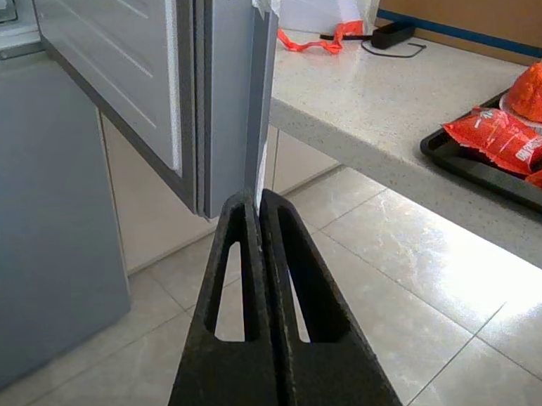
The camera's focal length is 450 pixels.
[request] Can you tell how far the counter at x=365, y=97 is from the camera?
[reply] About 0.574 m.
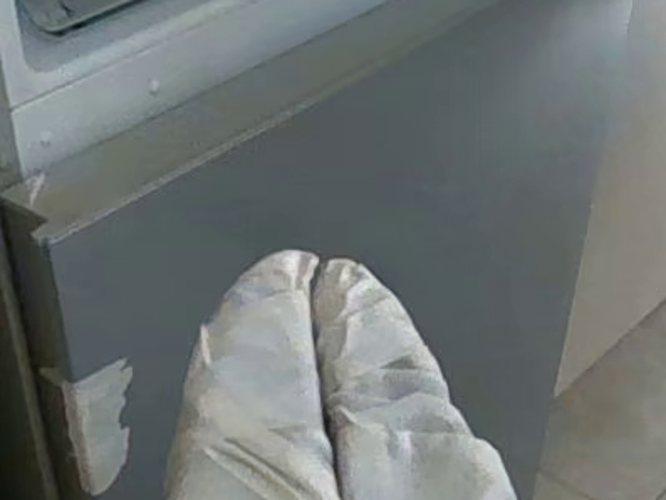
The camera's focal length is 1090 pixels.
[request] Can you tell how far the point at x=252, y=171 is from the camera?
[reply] About 0.696 m.
